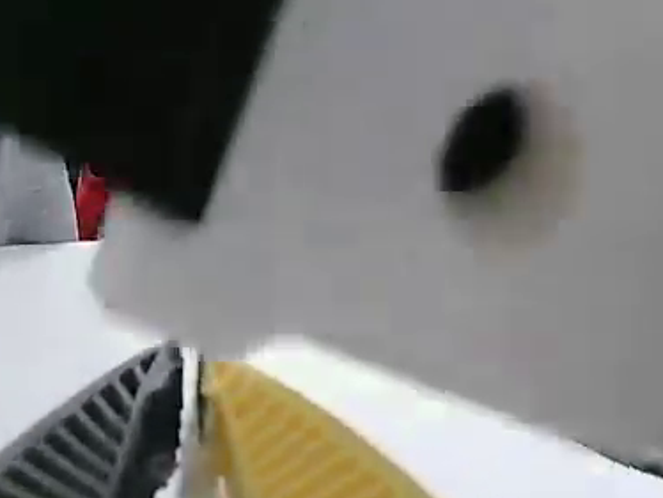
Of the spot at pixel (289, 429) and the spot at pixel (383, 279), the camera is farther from the spot at pixel (289, 429).
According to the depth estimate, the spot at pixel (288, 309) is 6.2 centimetres from the camera.
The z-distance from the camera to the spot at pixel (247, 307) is 6.1 centimetres.
